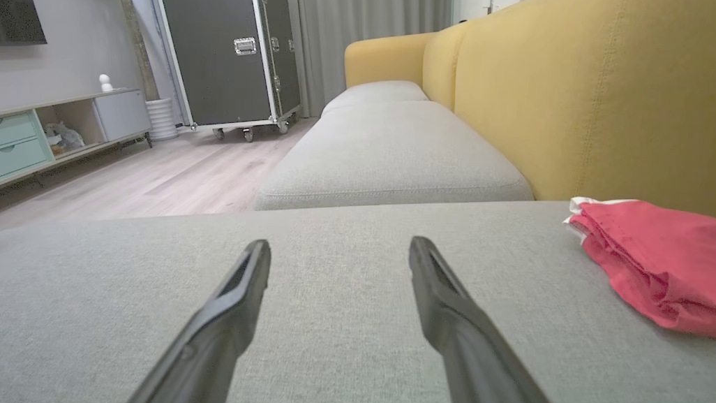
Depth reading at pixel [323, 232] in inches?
15.9 in

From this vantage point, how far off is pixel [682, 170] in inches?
22.2 in

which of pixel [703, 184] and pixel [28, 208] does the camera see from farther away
pixel [28, 208]

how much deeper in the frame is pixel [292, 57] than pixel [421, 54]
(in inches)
22.4 in

